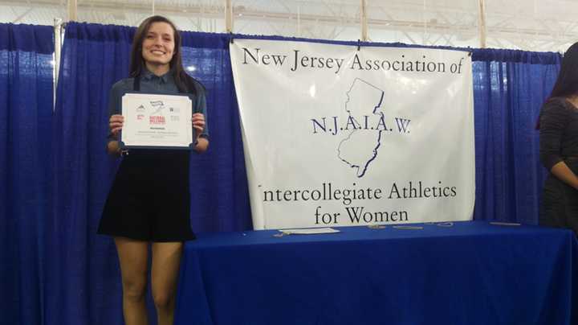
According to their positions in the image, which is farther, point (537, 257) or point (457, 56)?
point (457, 56)

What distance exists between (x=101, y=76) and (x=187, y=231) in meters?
1.07

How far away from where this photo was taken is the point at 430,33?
2.82 metres

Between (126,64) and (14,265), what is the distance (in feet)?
3.84

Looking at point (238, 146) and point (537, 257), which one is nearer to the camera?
point (537, 257)

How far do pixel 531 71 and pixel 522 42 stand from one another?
0.22 m

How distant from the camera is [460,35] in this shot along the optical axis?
2.87m

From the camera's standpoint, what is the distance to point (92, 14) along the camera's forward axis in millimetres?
2340

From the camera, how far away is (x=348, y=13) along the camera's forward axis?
2719 mm

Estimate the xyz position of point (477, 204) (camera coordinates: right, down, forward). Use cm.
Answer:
(121, 27, 280)

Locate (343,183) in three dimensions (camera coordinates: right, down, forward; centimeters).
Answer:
(32, 12, 255)

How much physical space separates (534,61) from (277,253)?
7.53 ft

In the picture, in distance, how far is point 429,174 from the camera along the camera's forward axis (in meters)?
2.69

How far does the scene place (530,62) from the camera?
2891 millimetres

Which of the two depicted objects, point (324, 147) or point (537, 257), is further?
point (324, 147)

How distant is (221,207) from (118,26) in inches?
43.5

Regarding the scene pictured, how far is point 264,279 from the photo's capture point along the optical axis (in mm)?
1701

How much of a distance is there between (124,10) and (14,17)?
54cm

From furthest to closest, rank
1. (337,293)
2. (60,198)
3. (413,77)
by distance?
(413,77) > (60,198) > (337,293)

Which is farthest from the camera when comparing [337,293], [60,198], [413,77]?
[413,77]

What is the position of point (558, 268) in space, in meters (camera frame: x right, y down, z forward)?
(1.20, 0.47, 1.95)

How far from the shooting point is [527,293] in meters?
1.90

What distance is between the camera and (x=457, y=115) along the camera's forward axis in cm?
273
